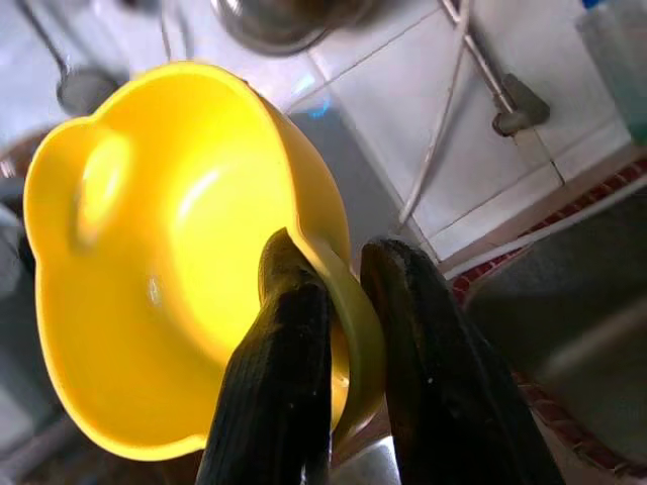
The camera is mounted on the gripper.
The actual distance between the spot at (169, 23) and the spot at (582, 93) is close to five hundred twenty-eight millimetres.
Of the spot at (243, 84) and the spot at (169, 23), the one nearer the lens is the spot at (243, 84).
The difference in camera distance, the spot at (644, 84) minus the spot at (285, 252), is three hundred seventy-four millimetres.
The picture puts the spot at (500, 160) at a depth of five hundred twenty-five millimetres.
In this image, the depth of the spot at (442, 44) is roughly five hundred eight millimetres.
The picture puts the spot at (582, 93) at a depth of five hundred eighteen millimetres.
